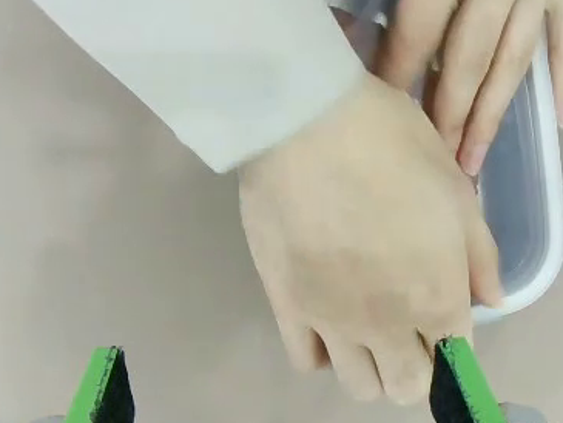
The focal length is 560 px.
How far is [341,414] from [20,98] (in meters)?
0.26

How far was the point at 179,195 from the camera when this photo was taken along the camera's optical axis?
29.0 centimetres

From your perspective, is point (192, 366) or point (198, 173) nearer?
point (198, 173)

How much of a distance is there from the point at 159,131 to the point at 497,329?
0.22 m

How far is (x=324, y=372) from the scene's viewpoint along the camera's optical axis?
12.24 inches

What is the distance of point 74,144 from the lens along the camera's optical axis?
0.932 feet

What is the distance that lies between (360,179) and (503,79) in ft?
0.25

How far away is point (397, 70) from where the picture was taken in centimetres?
20.5

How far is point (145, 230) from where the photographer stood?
293mm

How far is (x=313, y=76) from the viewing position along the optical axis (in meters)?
0.17

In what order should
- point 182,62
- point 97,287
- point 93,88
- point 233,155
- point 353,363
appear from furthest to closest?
1. point 97,287
2. point 93,88
3. point 353,363
4. point 233,155
5. point 182,62

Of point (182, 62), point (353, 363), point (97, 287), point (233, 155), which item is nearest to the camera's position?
point (182, 62)

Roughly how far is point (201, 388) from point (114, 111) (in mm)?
162

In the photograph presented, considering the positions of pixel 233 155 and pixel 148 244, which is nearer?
pixel 233 155

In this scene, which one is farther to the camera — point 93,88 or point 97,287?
point 97,287

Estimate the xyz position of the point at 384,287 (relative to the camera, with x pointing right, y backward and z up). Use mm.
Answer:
(36, -190, -27)

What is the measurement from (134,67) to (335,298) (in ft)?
0.34

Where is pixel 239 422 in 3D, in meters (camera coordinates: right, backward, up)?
(-0.026, -0.317, -0.125)

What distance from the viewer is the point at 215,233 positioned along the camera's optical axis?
0.963 feet

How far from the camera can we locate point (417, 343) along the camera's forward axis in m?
0.20

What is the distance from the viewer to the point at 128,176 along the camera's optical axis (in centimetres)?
28.8

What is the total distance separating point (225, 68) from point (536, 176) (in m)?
0.15

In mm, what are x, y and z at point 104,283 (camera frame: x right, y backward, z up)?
(-99, -300, -40)
